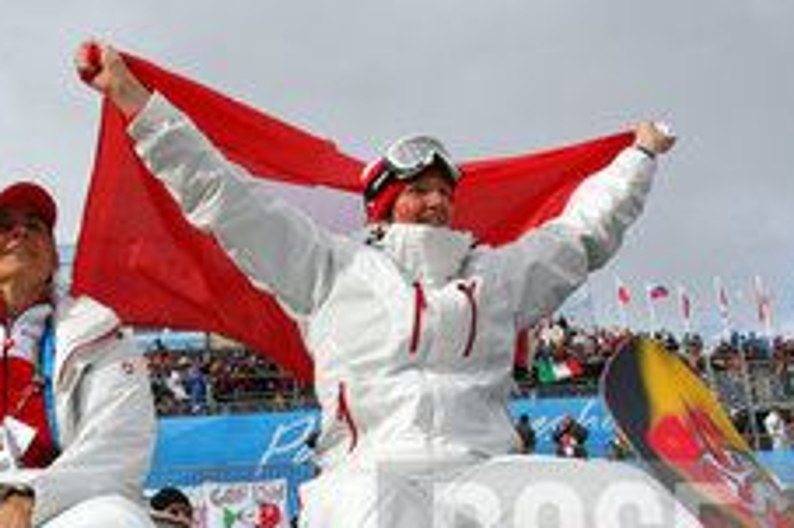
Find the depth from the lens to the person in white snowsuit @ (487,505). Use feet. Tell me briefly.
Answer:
About 4.8 feet.
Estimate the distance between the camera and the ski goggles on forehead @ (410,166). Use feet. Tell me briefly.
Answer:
Around 6.1 feet.
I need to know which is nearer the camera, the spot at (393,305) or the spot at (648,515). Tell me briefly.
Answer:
The spot at (648,515) sits closer.
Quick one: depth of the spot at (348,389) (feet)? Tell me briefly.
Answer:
I'd estimate 5.5 feet.
